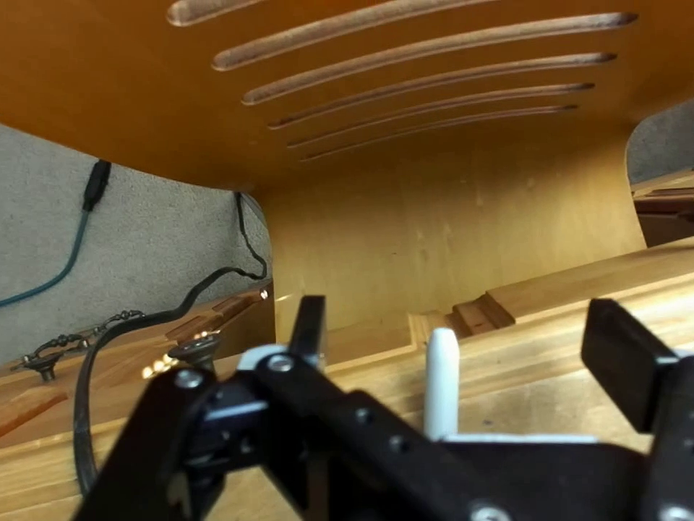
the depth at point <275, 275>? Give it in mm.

Around 554 millimetres.

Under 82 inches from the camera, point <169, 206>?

Yes

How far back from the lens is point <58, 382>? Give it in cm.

Depth: 40.0 centimetres.

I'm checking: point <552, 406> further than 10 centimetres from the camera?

Yes

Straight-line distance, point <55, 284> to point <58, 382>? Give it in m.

0.675 metres or so.

